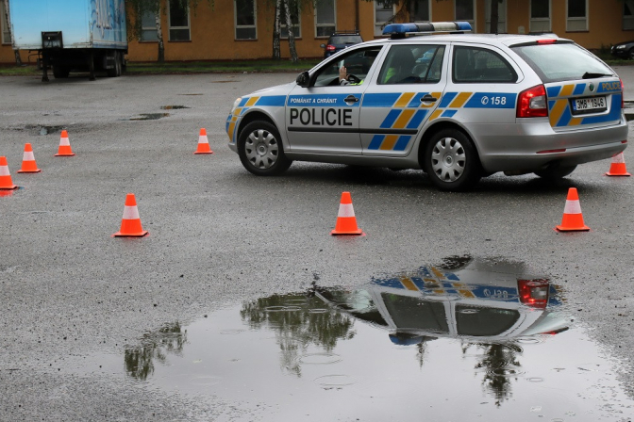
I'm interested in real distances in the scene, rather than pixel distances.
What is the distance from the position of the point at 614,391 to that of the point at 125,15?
40624mm

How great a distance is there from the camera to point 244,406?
529 cm

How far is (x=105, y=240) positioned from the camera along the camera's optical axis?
9723mm

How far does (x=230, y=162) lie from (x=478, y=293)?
8.08 meters

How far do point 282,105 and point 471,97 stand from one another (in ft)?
8.33

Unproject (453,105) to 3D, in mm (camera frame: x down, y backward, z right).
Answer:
(-1099, -11843, 1425)

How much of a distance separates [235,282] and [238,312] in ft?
2.91

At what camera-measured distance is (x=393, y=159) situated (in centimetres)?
1242

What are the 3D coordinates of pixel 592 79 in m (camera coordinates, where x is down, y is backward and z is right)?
(-1.37, -11.75, 2.87)

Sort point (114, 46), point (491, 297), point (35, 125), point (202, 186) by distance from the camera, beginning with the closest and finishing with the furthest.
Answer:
point (491, 297) → point (202, 186) → point (35, 125) → point (114, 46)

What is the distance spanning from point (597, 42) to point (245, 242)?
47.6 m

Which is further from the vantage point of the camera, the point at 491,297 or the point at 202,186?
the point at 202,186

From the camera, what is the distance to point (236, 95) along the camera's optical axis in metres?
28.5

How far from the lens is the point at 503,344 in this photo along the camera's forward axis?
6.23 m

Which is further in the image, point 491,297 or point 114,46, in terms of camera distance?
point 114,46

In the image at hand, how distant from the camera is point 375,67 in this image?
1270 centimetres

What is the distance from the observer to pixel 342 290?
25.1 ft

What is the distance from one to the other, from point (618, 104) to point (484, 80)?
4.90ft

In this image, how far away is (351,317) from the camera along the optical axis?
6.90 meters

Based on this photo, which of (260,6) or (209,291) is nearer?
(209,291)

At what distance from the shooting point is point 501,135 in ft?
37.8

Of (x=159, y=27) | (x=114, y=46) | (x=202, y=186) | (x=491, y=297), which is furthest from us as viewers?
(x=159, y=27)

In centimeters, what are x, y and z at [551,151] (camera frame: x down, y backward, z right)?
(-61, -1144, 237)
